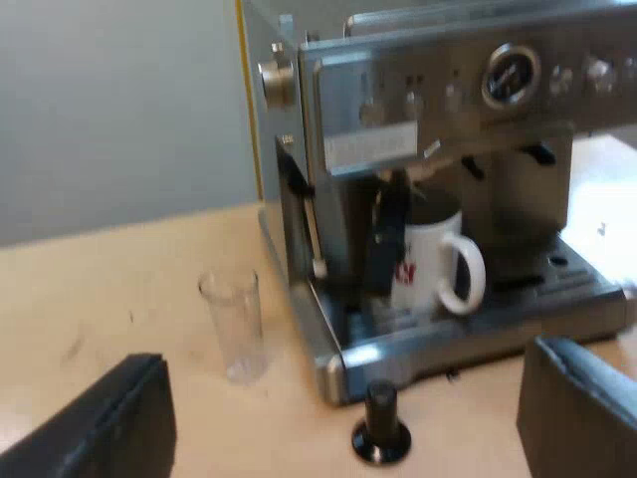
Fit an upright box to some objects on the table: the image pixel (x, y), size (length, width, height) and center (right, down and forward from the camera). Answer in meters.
- black coffee tamper: [381, 438], [0.045, 0.026, 0.069], [0.050, 0.148, 0.475] m

